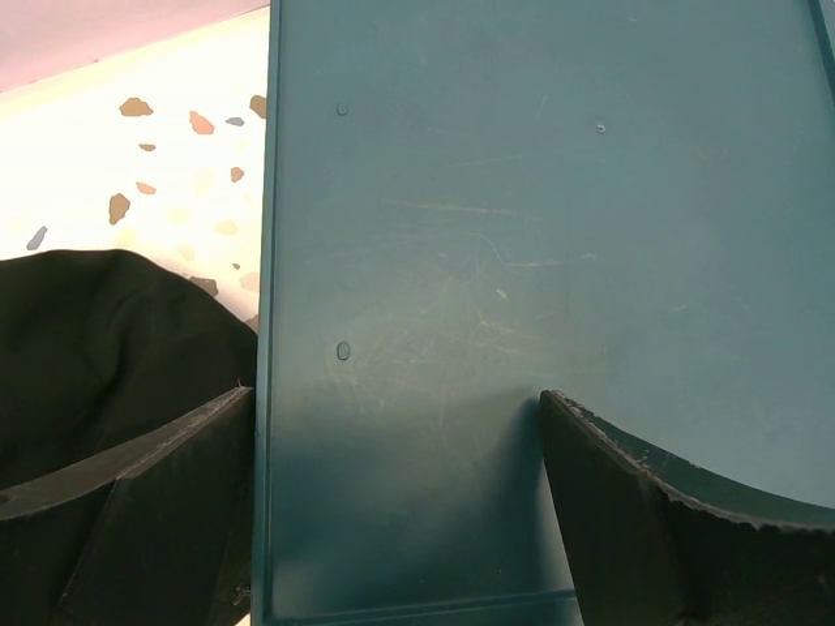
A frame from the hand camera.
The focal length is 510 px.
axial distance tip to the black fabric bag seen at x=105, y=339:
7.9cm
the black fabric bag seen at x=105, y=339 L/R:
left
